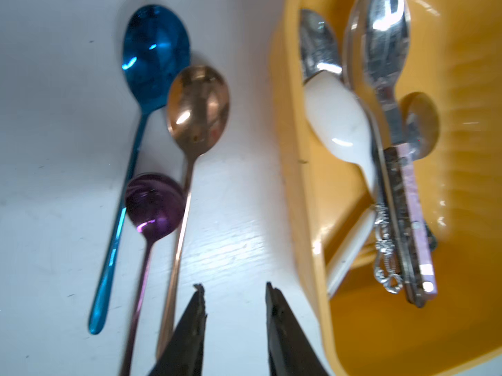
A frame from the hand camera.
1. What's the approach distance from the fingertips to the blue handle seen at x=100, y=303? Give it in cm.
Approximately 4.6 centimetres
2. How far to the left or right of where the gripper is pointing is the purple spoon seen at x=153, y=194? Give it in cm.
5.0 centimetres to the left
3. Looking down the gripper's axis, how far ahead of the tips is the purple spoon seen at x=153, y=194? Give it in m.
Approximately 0.056 metres
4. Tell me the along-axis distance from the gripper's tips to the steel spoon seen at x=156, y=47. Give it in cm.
Approximately 8.2 centimetres
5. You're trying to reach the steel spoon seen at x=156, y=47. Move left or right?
Left
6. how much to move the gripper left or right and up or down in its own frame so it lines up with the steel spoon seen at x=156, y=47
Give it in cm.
4.5 centimetres to the left; 8.6 centimetres up
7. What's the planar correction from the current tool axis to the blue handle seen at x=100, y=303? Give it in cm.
9.8 centimetres to the left; 6.9 centimetres down
